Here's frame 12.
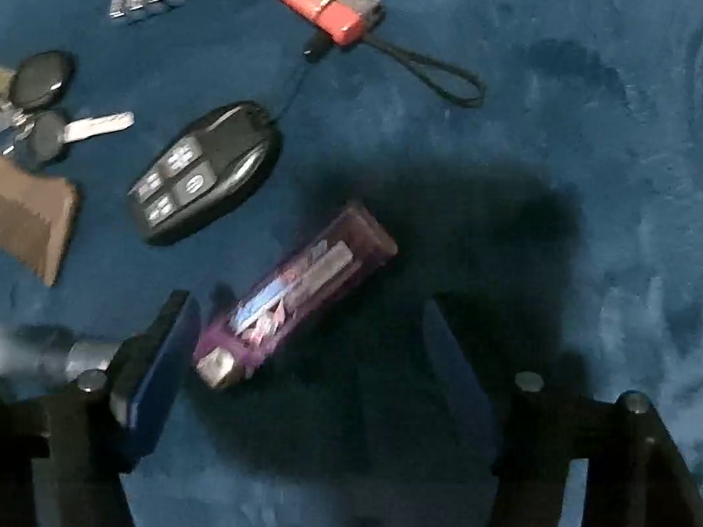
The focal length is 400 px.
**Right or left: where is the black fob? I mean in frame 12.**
left

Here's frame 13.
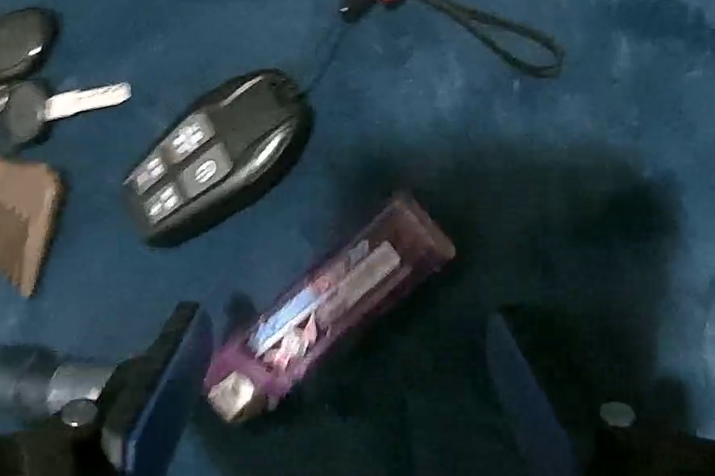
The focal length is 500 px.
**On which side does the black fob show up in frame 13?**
left

